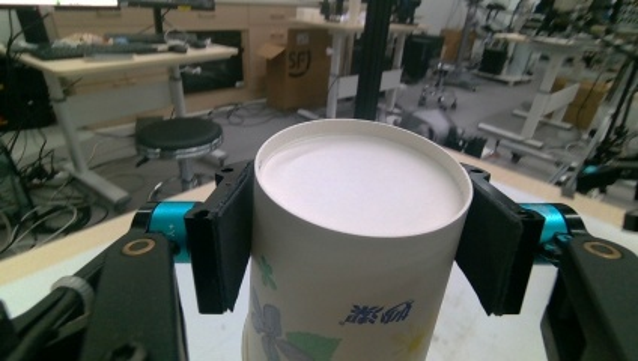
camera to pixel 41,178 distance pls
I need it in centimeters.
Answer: 158.4 centimeters
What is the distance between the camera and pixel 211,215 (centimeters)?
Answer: 7.3 centimeters
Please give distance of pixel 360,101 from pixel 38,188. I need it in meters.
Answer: 1.581 meters
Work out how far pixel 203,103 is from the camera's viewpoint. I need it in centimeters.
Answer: 269.4 centimeters
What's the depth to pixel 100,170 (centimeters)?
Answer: 173.7 centimeters
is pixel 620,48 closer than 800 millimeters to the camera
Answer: no
